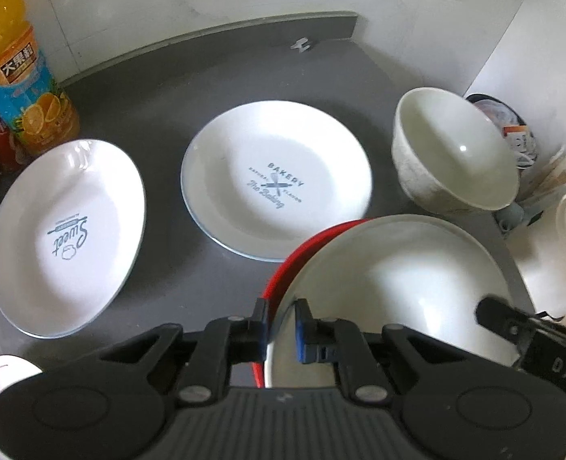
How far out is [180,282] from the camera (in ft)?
0.842

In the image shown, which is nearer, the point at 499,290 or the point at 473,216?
the point at 499,290

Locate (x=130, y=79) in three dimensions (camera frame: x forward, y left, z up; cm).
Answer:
(33.2, 20.4, 20.3)

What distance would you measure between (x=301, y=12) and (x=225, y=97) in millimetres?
191

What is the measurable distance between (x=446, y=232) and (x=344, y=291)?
70 millimetres

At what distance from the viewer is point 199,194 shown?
0.264 m

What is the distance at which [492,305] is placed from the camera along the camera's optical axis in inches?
5.84

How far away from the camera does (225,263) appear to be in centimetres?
26.7

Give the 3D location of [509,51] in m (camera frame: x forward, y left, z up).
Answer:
(0.555, -0.633, 0.507)

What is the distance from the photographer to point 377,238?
0.164 meters

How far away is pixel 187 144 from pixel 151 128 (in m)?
0.057

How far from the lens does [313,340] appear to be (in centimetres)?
10.3

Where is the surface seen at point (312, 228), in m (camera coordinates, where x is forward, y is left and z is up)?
(0.279, -0.027, 0.001)

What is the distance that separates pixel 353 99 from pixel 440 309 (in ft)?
0.966

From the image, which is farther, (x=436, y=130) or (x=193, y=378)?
(x=436, y=130)

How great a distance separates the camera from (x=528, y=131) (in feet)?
1.726

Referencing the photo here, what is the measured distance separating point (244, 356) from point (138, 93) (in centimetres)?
37.6

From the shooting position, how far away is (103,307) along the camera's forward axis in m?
0.205

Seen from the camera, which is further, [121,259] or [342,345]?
[121,259]

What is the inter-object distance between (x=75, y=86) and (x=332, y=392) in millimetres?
431

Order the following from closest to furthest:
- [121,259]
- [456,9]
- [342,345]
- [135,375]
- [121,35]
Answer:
[135,375]
[342,345]
[121,259]
[121,35]
[456,9]

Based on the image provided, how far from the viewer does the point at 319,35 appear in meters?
0.405

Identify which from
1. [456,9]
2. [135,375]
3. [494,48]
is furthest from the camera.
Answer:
[494,48]
